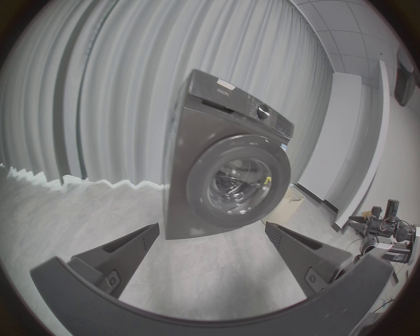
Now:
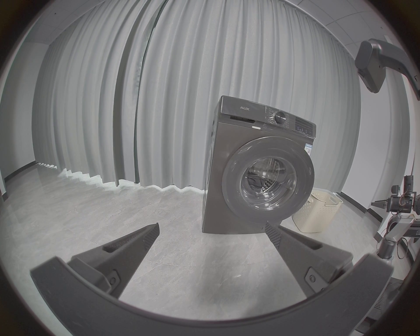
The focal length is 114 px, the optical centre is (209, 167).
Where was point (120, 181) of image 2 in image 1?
[65, 177]
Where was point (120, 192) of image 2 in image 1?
[67, 192]
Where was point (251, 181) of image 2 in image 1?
[218, 180]
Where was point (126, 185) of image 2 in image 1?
[73, 182]
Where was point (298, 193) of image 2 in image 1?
[271, 196]
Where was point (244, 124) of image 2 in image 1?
[220, 114]
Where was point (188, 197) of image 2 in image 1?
[144, 195]
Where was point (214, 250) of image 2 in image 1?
[182, 258]
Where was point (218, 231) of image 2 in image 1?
[183, 236]
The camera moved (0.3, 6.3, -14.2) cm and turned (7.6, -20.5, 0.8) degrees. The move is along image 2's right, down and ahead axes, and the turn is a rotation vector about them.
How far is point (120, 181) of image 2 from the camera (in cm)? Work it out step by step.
Same point in image 1: (65, 177)
Lens distortion: too large to triangulate
Depth ≈ 117.7 cm
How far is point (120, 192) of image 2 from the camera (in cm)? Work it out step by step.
Same point in image 1: (67, 192)
Lens distortion: too large to triangulate
Depth ≈ 101.1 cm
